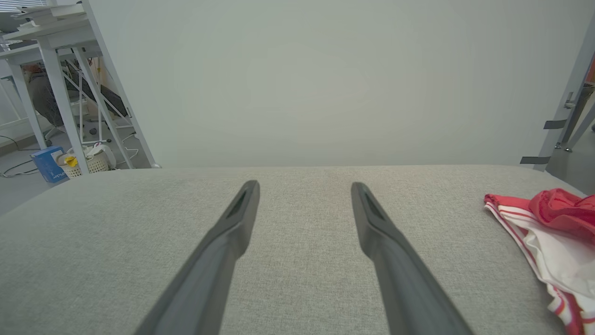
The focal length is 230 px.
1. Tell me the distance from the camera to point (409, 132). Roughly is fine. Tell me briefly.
The camera is separated from point (409, 132) by 54 centimetres.
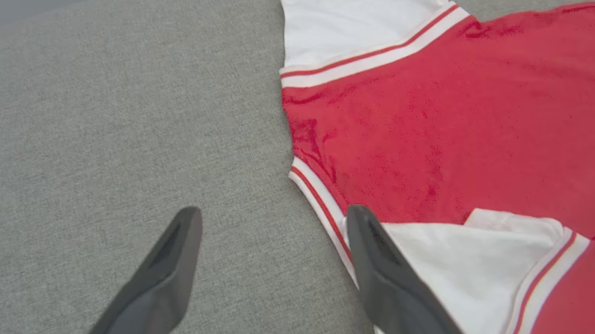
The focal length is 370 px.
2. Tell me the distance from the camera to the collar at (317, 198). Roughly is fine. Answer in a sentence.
The camera is separated from the collar at (317, 198) by 23 centimetres.
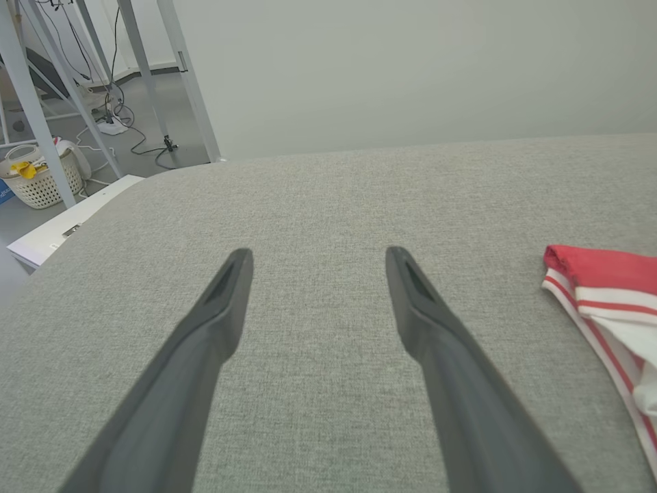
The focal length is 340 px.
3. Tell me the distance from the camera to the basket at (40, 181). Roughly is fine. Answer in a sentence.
The camera is separated from the basket at (40, 181) by 102 centimetres.
